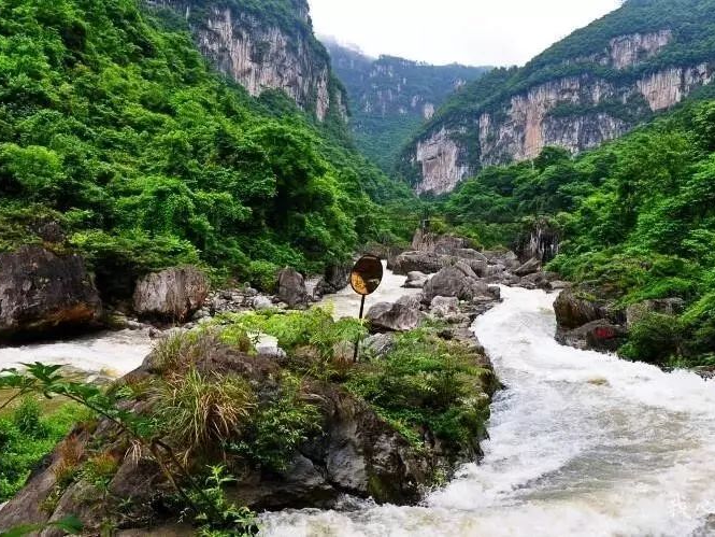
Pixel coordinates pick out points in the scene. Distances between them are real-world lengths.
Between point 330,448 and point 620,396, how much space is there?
7455mm

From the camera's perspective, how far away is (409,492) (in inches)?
232

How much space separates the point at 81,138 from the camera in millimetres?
20869

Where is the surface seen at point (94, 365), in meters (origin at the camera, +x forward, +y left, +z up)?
(11.08, 5.68, -2.09)

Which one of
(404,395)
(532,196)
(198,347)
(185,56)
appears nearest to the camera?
(198,347)

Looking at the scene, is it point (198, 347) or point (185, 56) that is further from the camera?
point (185, 56)

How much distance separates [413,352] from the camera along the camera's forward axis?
8381 mm

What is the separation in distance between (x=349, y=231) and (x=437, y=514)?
24279mm

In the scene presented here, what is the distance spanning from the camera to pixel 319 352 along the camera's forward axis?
24.2ft

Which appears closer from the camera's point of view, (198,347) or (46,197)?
(198,347)

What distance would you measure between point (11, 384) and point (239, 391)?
10.8 feet

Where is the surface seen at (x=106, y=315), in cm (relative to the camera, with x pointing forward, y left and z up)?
(1418, 692, -131)

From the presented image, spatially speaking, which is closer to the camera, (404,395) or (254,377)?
(254,377)

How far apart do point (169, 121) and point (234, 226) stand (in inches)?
328

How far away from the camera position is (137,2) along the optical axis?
2091 inches

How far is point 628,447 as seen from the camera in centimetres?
793

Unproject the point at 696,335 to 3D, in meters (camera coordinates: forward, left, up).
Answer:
(11.82, -7.89, -1.55)

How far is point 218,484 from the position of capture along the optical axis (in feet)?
15.0

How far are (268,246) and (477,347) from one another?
43.4ft

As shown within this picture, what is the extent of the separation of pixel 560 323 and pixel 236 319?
1211 cm

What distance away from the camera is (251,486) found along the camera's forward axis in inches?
201

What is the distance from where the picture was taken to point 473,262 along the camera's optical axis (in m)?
38.5

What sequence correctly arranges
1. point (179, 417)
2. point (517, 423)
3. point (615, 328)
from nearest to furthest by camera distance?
1. point (179, 417)
2. point (517, 423)
3. point (615, 328)
